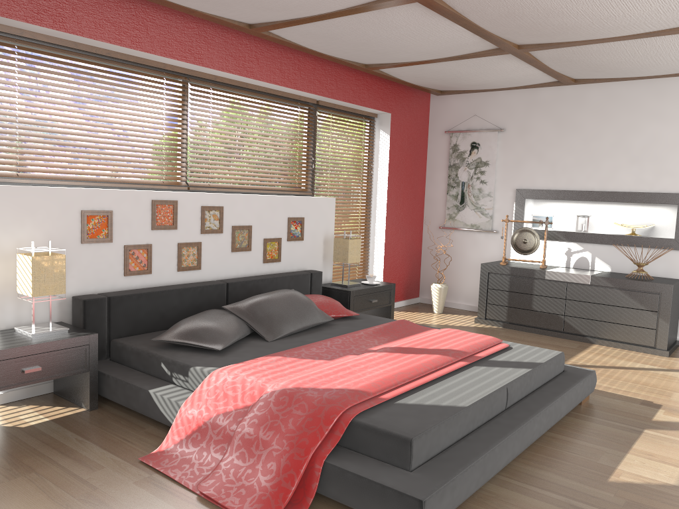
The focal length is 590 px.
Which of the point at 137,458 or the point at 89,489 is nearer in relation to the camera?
the point at 89,489

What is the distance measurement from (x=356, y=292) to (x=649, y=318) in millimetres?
2486

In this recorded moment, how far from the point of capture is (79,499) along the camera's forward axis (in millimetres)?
2292

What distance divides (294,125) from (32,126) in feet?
7.52

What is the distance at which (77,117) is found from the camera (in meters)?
3.71

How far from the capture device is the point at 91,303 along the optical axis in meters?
3.41

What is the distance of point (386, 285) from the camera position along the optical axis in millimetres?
5397

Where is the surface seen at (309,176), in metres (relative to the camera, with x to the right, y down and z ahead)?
(-0.28, -0.74, 5.56)

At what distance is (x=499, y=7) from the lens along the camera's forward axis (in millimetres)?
3430

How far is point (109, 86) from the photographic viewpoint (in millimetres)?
3929

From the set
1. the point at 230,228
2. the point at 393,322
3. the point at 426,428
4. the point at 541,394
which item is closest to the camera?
the point at 426,428

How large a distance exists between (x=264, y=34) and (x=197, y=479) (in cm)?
312

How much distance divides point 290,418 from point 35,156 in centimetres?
234

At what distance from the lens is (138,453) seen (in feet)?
8.88

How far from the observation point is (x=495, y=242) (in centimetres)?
637

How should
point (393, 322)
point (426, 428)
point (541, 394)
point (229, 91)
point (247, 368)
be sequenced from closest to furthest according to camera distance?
point (426, 428)
point (247, 368)
point (541, 394)
point (393, 322)
point (229, 91)

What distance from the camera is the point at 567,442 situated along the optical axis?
120 inches

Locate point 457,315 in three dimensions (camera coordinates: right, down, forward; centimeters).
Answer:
(127, 65, 631)

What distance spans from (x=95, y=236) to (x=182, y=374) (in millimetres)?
1115

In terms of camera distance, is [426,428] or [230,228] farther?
[230,228]

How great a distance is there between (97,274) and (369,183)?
3.34 m

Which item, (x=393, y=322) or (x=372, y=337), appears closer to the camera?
(x=372, y=337)

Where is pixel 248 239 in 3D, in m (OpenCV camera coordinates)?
(-0.71, -0.12, 4.59)
